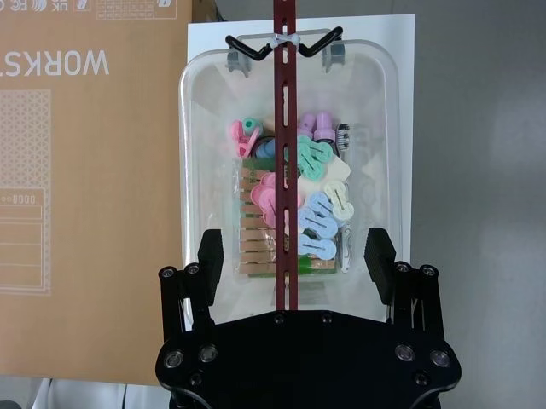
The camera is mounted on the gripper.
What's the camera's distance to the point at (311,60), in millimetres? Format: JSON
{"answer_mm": 329}
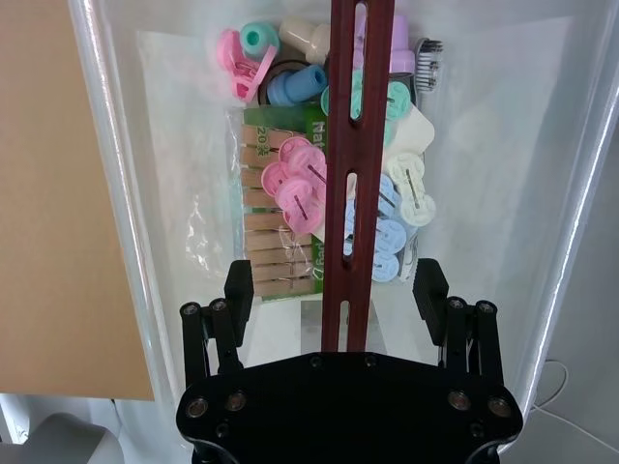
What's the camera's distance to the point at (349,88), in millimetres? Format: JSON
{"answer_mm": 131}
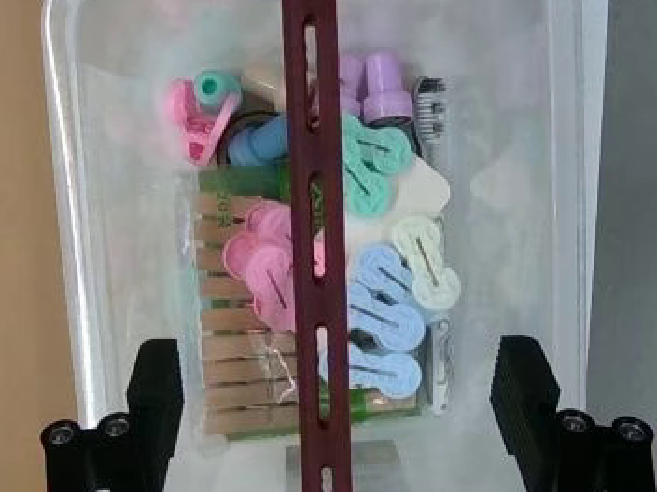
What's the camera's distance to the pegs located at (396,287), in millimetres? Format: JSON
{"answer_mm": 421}
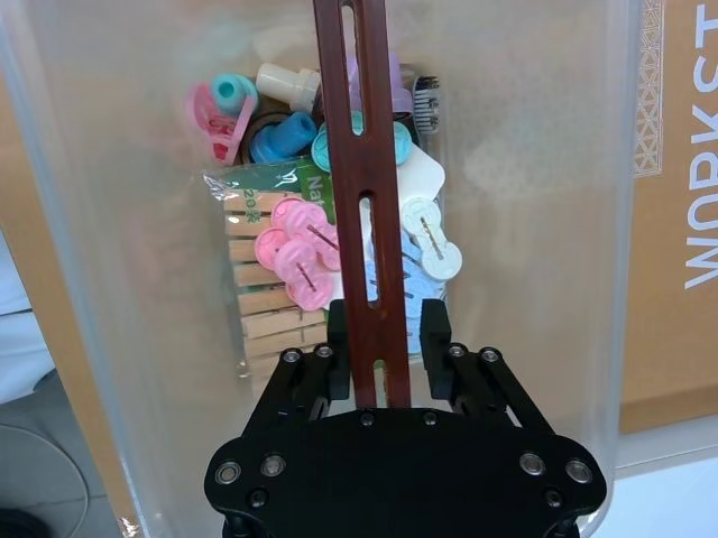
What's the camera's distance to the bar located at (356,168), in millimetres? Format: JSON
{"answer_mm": 142}
